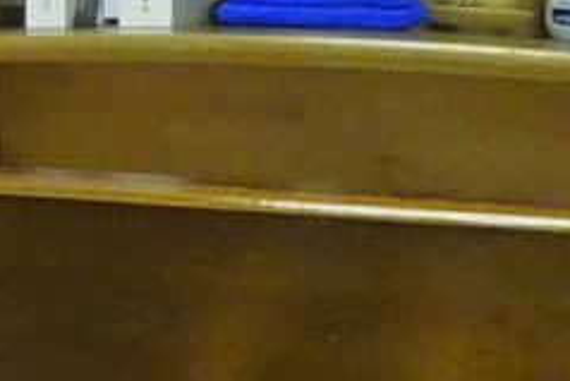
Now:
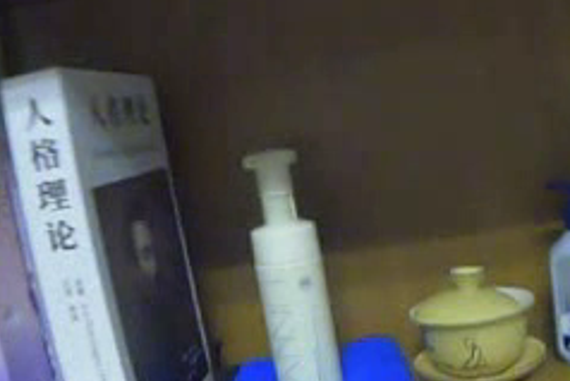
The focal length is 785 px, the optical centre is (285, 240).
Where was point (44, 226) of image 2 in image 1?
out of view
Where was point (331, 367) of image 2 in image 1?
out of view
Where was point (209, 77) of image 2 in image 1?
out of view
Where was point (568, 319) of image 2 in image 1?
out of view
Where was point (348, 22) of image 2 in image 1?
out of view
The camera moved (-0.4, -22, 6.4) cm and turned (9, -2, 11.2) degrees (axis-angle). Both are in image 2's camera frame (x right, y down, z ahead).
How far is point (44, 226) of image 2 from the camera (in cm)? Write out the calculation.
In image 1: out of view, so can't triangulate
Depth by eye ~ 39.8 cm
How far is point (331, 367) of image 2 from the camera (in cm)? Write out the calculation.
In image 1: out of view, so can't triangulate
Depth by eye ~ 49.5 cm
